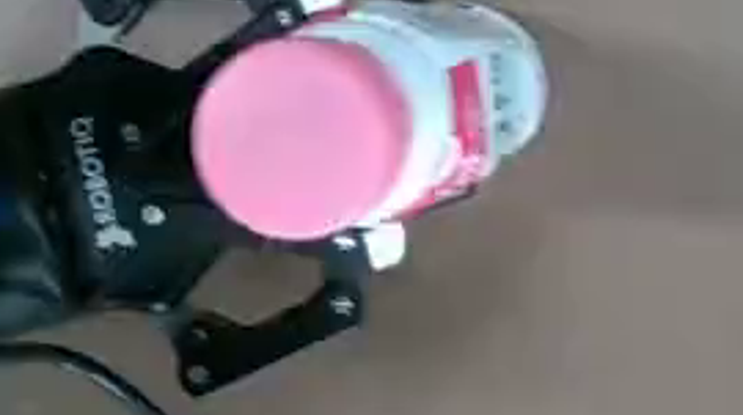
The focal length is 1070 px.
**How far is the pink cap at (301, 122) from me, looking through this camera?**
Approximately 0.206m.

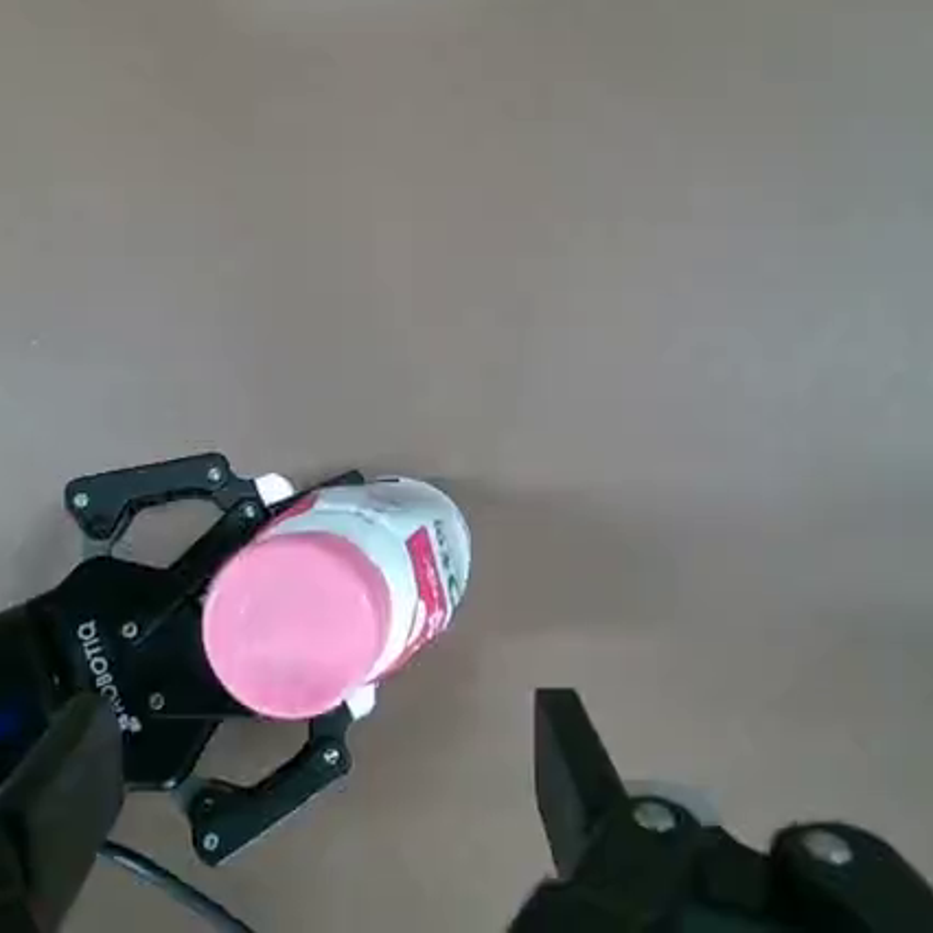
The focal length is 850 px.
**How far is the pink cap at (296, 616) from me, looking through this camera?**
Approximately 0.184m.

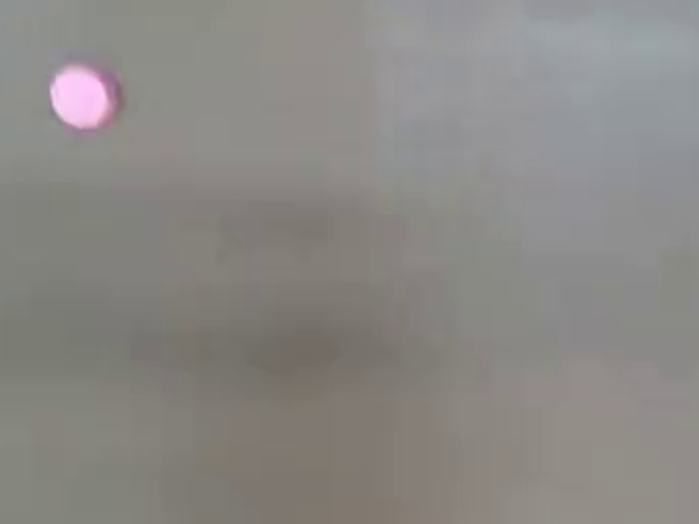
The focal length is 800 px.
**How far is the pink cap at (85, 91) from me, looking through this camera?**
Approximately 0.543m.

